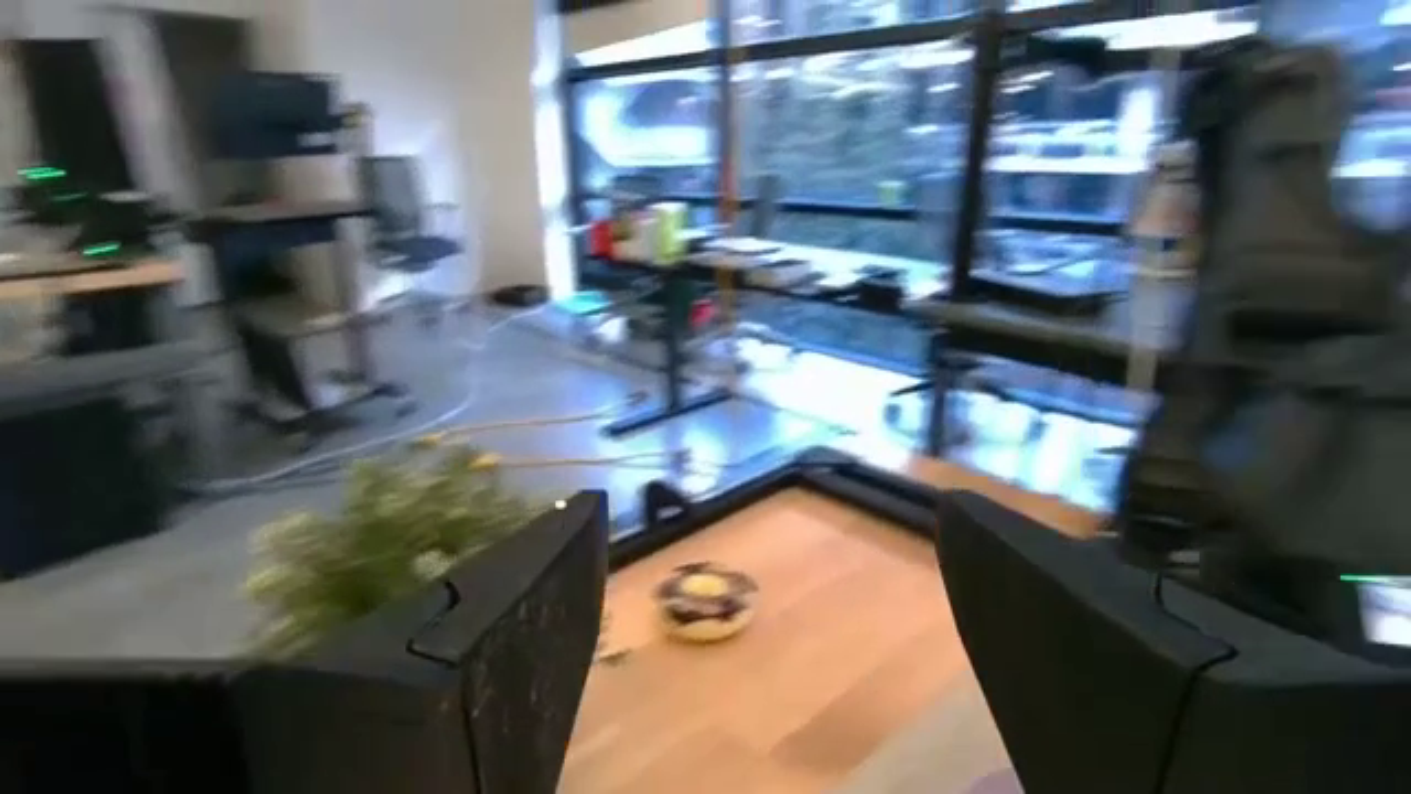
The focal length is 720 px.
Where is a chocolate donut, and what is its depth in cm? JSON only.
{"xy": [706, 601], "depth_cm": 60.2}
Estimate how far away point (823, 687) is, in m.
0.540
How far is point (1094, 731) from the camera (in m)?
0.070
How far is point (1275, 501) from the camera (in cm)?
26.0
